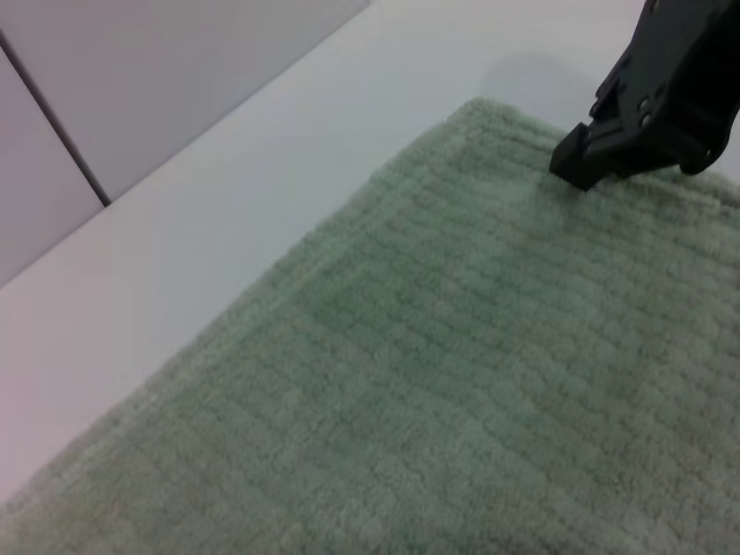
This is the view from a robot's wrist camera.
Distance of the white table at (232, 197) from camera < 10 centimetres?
no
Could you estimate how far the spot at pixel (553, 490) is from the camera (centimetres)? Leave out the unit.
22.6
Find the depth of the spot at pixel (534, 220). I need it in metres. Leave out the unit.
0.300
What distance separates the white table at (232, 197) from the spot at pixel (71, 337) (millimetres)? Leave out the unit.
99
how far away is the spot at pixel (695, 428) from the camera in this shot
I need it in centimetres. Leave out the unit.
23.2
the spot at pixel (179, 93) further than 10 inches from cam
yes
